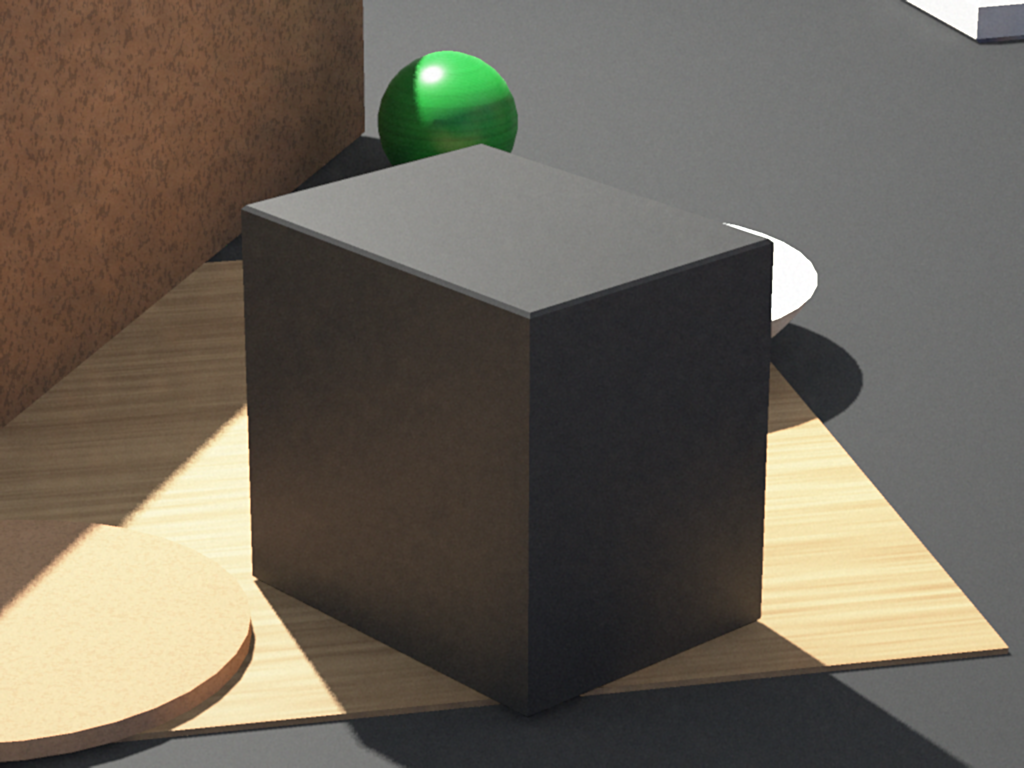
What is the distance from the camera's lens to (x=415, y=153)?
0.865m

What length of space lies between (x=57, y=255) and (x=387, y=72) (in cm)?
28.5

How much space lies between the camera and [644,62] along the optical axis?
3.327 ft

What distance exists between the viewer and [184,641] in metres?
0.603

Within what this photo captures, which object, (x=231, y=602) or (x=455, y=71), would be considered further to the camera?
(x=455, y=71)

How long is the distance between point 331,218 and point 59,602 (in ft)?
0.313

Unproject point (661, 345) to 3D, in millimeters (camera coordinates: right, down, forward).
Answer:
(28, -7, 578)

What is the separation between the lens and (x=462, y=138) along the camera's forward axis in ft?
2.826

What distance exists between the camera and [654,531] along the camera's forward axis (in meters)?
0.591

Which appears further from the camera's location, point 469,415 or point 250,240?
point 250,240

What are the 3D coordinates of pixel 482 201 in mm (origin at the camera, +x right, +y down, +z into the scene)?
(-6, -36, 612)

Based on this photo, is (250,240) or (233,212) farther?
(233,212)

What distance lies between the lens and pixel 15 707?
577mm

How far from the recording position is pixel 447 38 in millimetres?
1041

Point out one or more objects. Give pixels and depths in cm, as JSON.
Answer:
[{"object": "box", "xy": [508, 419], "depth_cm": 56.3}]

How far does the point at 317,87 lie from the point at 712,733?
359mm

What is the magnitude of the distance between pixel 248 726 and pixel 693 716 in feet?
0.275

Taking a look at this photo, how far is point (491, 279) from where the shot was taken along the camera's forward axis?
56.9 cm
